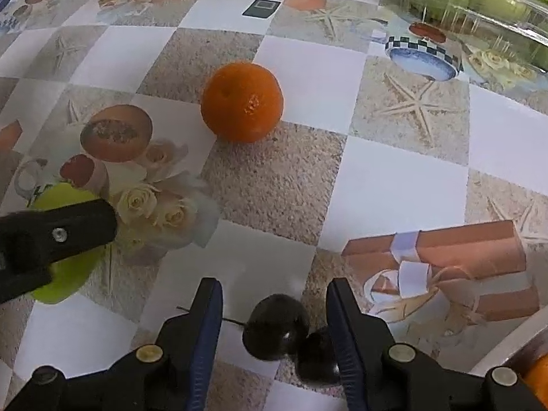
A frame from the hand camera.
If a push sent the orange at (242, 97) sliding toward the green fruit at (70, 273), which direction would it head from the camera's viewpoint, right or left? left
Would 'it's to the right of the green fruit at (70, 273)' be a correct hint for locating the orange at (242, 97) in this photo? yes
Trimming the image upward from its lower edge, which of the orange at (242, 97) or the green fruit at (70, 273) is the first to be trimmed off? the green fruit
